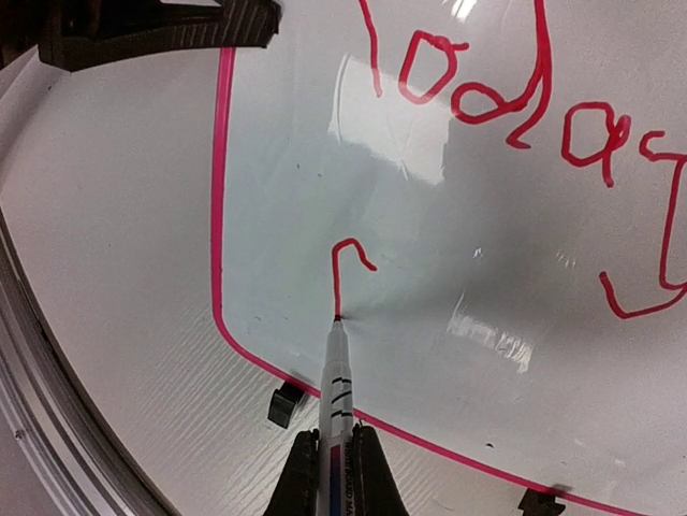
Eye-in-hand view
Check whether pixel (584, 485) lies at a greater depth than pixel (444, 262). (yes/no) Yes.
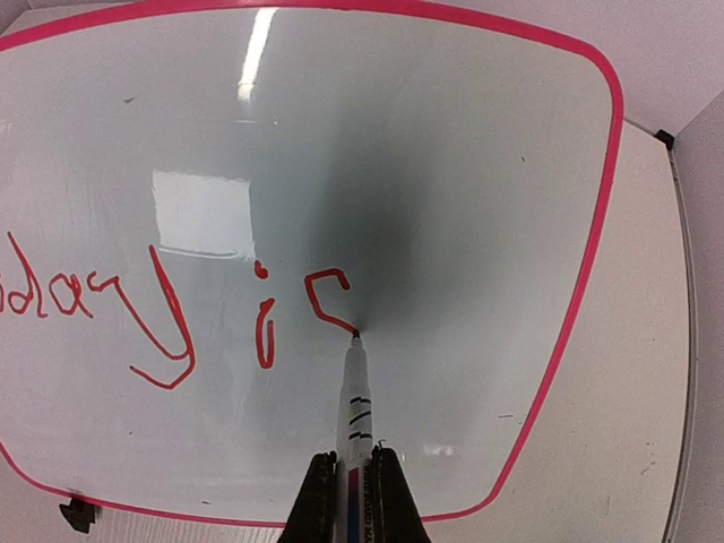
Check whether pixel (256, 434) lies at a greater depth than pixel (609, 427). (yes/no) No.
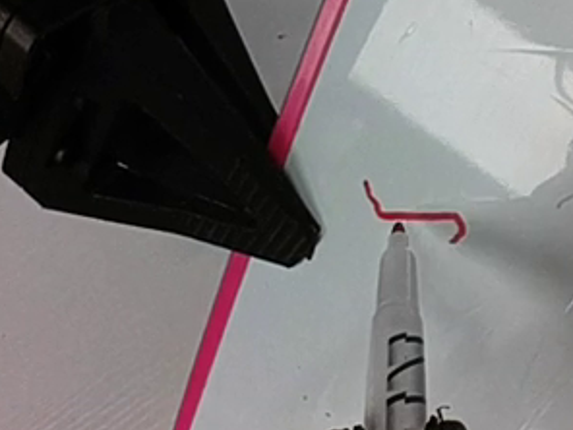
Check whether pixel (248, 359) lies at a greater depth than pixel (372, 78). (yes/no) Yes.
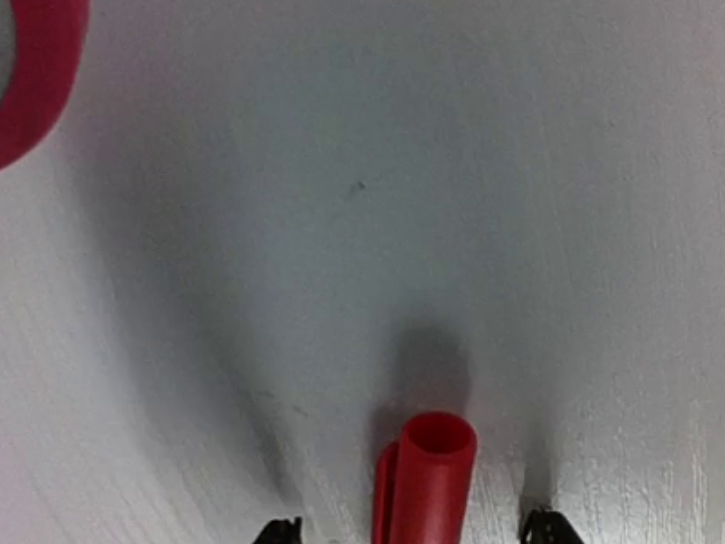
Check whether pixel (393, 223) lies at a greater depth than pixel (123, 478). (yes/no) No.
